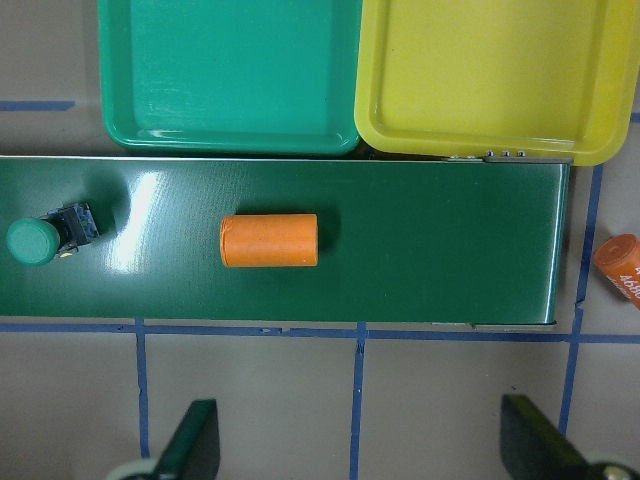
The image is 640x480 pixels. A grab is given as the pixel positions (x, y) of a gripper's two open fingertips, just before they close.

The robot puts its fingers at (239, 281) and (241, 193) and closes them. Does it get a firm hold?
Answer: Yes

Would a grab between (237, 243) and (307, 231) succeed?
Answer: No

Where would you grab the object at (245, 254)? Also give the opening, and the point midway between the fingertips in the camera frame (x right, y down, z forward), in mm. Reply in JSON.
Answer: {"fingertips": [[271, 201], [273, 272]], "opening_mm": 63, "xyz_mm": [-44, -2, 413]}

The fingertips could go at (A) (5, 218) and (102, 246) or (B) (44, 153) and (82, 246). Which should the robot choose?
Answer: A

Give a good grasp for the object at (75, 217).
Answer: [[44, 200], [73, 267]]

